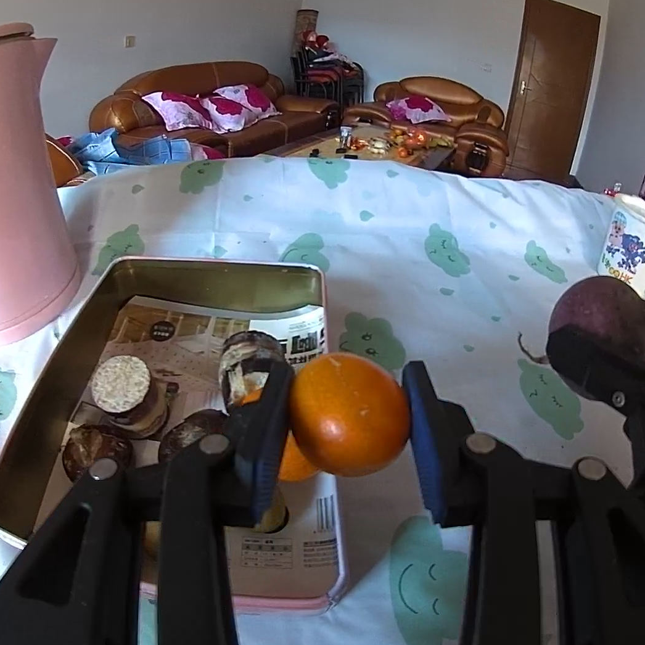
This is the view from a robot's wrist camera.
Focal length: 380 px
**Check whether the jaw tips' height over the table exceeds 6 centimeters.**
Yes.

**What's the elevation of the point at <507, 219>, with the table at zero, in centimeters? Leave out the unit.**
3.0

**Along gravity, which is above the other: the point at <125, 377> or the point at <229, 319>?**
point at <125, 377>

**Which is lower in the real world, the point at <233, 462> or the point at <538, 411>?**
point at <538, 411>

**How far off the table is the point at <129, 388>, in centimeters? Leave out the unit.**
3.4

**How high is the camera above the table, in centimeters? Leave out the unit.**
17.8

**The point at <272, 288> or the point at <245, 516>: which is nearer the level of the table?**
point at <272, 288>

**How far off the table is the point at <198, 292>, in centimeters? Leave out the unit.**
1.6

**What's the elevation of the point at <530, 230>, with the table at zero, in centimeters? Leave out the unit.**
2.3

